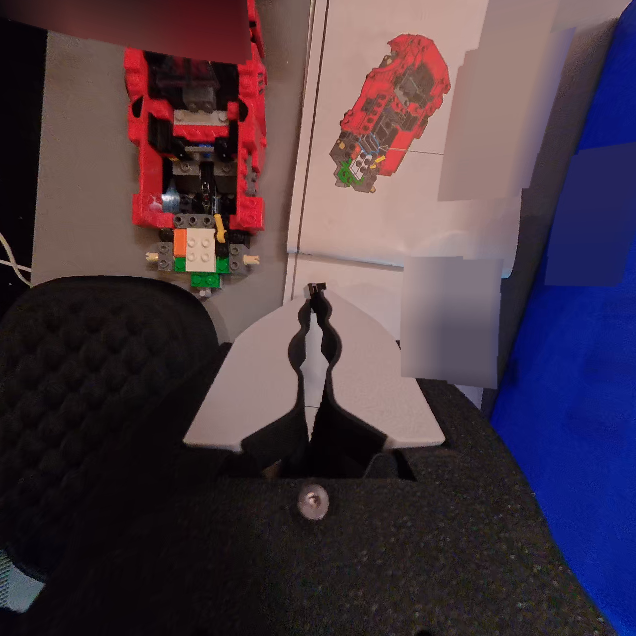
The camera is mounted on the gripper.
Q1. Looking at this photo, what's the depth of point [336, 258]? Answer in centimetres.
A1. 16 cm

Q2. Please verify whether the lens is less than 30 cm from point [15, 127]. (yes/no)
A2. yes

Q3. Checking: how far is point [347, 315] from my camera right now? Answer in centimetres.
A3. 11 cm

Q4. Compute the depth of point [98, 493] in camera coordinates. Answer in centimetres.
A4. 5 cm

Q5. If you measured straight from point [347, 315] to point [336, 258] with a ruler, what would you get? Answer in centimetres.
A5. 6 cm

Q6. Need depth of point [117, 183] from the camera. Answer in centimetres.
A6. 16 cm

